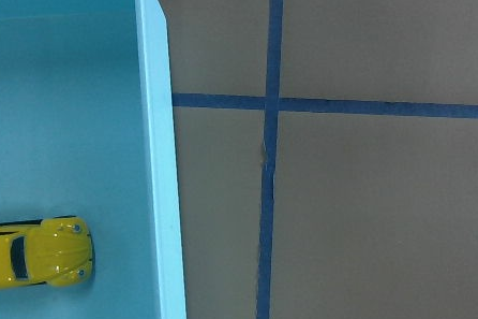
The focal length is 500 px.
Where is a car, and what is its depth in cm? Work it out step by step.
Position in the image: (19, 254)
Edge pixels: (18, 221), (22, 285)
Span in pixels = sqrt((22 - 18)^2 + (285 - 221)^2) = 64 px
Real span ≈ 4.5 cm
Distance = focal length * real span / span in pixels = 500 * 4.5 / 64 = 35.2 cm
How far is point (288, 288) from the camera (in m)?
0.38
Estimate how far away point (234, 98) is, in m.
0.37
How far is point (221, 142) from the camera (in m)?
0.37
